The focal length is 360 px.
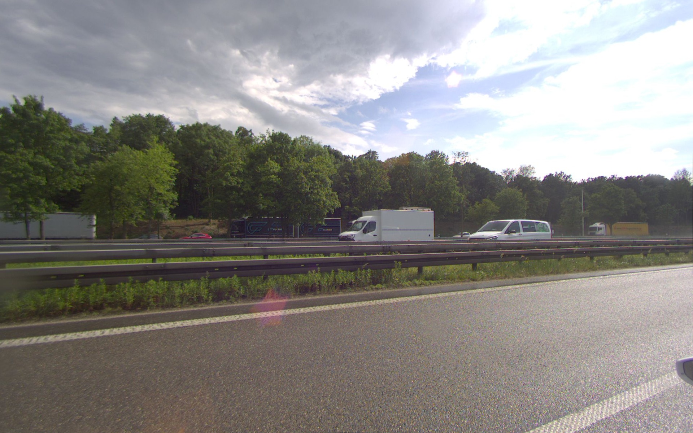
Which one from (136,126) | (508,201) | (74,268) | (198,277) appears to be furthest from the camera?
(136,126)

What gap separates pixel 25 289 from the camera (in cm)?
534

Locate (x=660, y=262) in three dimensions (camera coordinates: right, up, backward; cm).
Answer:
(1201, -161, -1372)

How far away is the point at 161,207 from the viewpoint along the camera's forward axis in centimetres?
3222

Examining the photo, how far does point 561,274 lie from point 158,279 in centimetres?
1048

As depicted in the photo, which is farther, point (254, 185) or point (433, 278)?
point (254, 185)

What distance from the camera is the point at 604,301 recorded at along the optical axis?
21.9ft

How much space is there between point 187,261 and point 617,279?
406 inches

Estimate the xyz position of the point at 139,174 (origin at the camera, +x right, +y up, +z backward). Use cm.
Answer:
(-1883, 390, -3193)

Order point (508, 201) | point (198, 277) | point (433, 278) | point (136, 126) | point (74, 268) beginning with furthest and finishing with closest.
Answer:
point (136, 126) > point (508, 201) > point (433, 278) > point (198, 277) > point (74, 268)

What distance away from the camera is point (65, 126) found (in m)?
30.0

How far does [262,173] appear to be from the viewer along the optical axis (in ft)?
123

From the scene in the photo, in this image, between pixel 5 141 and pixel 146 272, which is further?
pixel 5 141

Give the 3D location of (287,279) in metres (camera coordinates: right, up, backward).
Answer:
(-1.22, -1.14, -6.97)

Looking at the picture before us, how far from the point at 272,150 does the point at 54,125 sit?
1953 centimetres

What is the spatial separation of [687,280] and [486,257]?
522cm

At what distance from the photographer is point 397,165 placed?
4961cm

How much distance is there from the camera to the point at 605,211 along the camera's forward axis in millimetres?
67664

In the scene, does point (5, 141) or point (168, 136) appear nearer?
point (5, 141)

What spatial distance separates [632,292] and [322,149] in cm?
6377

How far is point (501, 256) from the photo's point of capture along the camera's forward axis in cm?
1013

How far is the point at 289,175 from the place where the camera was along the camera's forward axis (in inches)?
1440

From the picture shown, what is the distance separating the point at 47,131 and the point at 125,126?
41.8 metres
